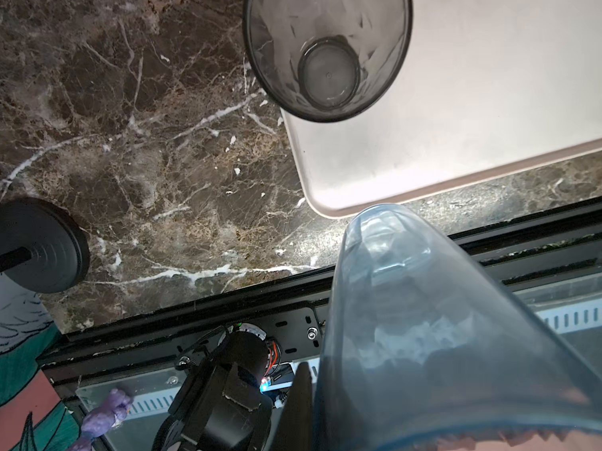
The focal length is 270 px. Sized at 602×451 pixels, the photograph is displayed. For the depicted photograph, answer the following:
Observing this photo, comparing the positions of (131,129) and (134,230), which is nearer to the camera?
(131,129)

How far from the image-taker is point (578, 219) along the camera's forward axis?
27.4 centimetres

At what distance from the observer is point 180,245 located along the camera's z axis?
0.335m

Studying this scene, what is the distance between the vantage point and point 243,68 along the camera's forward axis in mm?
270

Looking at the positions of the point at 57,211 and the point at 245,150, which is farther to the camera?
the point at 57,211

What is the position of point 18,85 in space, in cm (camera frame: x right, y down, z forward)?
(-29.5, -13.8, 30.0)

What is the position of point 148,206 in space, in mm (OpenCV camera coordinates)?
(-175, -21, 325)

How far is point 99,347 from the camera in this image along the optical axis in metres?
0.397

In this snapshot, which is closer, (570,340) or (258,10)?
(258,10)

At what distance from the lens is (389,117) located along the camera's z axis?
0.864 feet

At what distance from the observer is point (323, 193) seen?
294mm

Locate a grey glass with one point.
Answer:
[328,53]

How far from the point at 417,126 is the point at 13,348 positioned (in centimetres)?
58.5

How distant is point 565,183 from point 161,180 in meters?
0.436

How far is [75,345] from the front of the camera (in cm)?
41.8

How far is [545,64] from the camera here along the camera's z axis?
23.4cm

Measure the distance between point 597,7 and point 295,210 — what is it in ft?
1.064

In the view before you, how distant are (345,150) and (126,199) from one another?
0.256 m
